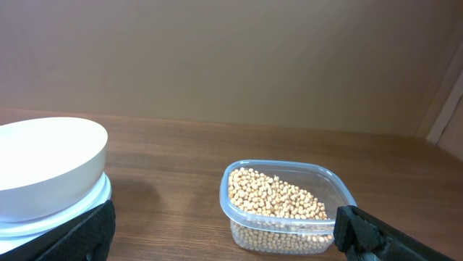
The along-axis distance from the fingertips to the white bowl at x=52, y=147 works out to 23 cm.
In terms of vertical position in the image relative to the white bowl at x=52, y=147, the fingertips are further down.
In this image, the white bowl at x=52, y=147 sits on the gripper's left.
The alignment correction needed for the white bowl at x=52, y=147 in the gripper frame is 27 cm to the left and 10 cm down.
